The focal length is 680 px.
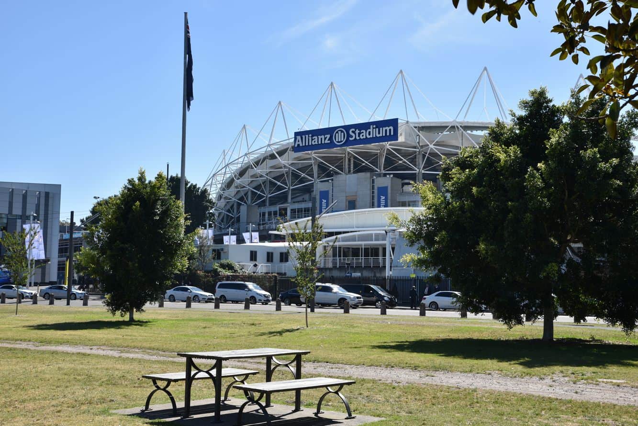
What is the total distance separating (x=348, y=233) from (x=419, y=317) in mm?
33304

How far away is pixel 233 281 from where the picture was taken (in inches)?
2413

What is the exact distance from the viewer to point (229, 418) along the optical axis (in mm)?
8703

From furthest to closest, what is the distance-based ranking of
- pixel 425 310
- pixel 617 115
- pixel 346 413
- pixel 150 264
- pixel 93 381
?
pixel 425 310 > pixel 150 264 > pixel 93 381 > pixel 346 413 > pixel 617 115

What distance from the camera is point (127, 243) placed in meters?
29.6

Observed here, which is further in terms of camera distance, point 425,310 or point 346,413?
point 425,310

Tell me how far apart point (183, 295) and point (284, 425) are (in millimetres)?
49158

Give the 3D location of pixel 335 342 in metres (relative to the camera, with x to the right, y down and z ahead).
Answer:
(0.50, 3.86, 20.09)

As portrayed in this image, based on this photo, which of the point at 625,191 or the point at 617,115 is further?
the point at 625,191

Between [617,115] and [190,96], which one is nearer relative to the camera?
[617,115]

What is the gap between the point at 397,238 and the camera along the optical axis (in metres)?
59.6

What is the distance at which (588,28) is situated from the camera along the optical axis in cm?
391

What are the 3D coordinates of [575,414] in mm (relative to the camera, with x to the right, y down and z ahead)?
(3522, 2774, 9305)

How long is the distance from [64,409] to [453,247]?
13737mm

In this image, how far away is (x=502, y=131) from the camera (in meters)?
22.3

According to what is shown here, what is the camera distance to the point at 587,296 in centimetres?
1991

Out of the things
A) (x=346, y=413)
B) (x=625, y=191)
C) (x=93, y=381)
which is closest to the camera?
(x=346, y=413)

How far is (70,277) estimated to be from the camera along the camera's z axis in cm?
4894

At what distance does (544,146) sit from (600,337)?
22.6 feet

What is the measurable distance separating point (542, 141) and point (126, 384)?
14961mm

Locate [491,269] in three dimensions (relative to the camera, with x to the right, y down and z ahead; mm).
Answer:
(5251, 1709, 20562)

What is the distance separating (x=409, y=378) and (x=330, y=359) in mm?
3153

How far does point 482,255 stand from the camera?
19.2 m
